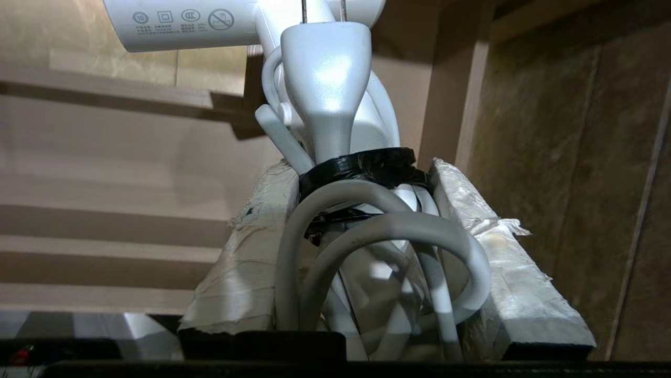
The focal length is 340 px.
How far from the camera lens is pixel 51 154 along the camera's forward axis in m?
0.46

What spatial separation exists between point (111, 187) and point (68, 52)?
39.9 cm

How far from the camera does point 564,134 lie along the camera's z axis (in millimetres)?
414

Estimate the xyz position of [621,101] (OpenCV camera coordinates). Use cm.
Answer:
(29.9, -9.3, 35.3)

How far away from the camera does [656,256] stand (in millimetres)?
314

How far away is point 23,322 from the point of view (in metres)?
0.49

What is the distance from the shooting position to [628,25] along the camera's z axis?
352mm

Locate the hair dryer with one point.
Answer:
[325, 84]

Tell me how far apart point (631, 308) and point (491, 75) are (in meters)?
0.38

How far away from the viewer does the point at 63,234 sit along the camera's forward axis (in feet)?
1.26

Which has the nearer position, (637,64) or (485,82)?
(637,64)

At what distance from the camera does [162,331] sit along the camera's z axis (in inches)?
21.12

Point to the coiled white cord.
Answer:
(398, 230)

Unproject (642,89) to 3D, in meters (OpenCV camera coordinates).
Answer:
(0.304, -0.099, 0.335)

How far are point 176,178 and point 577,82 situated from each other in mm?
540

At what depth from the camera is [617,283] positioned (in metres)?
0.34

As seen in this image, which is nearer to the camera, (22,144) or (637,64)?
(637,64)

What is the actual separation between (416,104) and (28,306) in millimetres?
514
